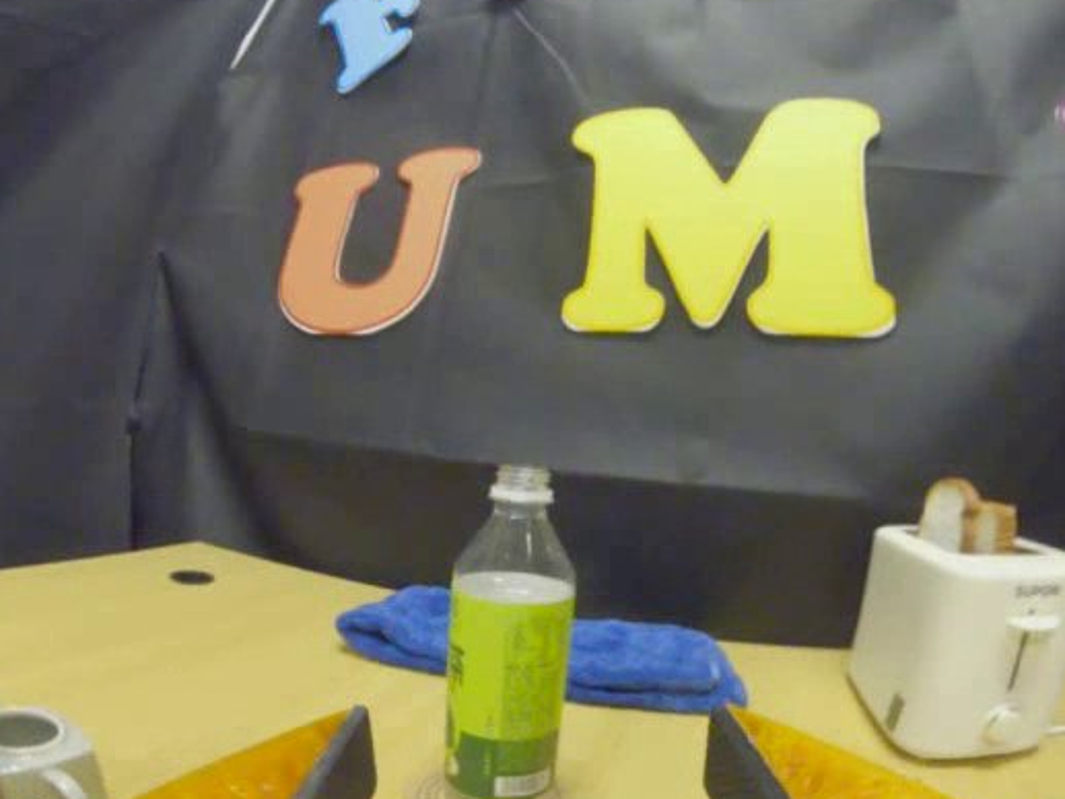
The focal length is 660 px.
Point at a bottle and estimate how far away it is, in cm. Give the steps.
Location: (511, 575)
Edge pixels: (449, 631), (570, 639)
Apparent size = √((570 - 449)² + (639 - 631)²) = 121 px
Real size ≈ 5.9 cm
Distance = focal length · real size / apparent size = 660 · 5.9 / 121 = 32.2 cm
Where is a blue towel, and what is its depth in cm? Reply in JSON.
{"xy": [658, 668], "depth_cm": 51.0}
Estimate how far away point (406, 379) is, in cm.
79.8
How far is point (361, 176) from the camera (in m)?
0.89
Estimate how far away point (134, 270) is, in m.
0.99
